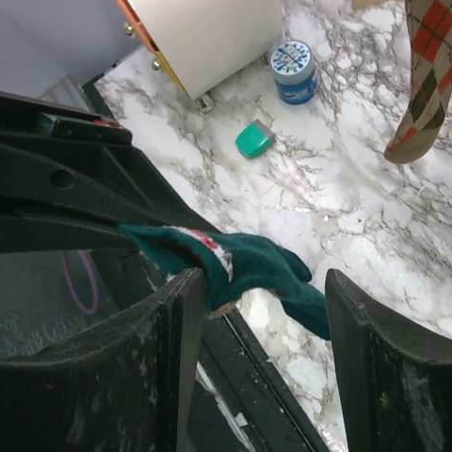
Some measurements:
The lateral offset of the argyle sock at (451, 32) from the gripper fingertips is 130 mm right.
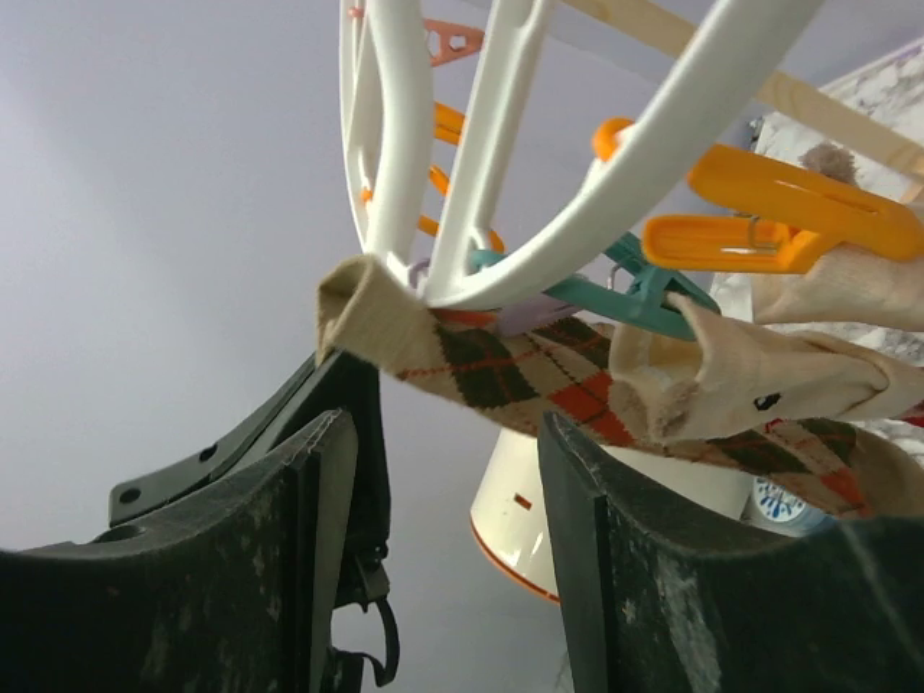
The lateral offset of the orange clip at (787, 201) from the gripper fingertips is 97 mm right.
